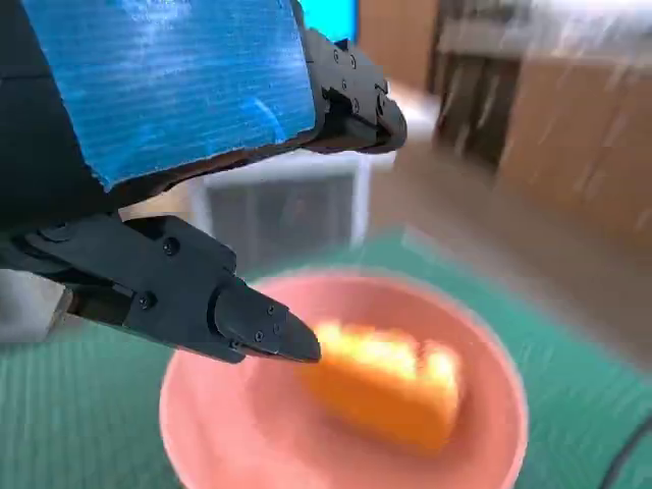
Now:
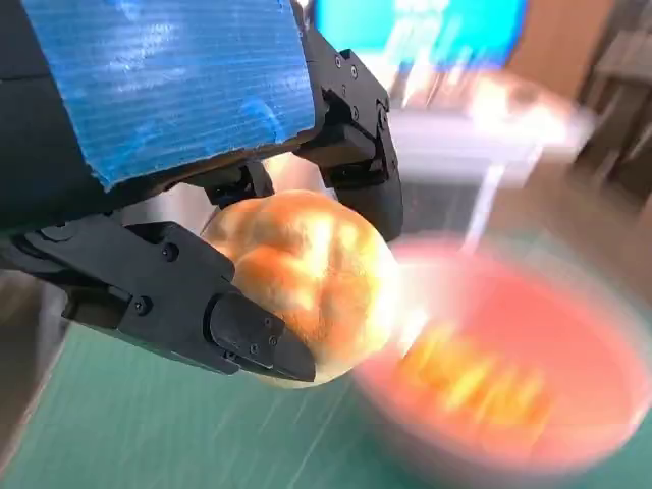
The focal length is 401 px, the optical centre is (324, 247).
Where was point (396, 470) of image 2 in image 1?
out of view
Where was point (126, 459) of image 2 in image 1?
out of view
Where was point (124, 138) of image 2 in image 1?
on the gripper
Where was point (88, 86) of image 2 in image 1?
on the gripper
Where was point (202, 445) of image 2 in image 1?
out of view
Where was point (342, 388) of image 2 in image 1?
hidden
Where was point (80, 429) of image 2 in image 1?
out of view
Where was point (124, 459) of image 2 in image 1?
out of view
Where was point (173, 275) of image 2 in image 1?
on the gripper
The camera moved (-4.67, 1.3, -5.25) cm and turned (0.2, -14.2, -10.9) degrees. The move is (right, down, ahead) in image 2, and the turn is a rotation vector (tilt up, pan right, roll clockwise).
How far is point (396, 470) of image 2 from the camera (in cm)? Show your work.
Match in image 1: out of view, so can't triangulate
Depth by eye ≈ 29.3 cm
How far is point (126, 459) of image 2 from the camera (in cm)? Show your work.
Match in image 1: out of view, so can't triangulate
Depth by eye ≈ 28.1 cm
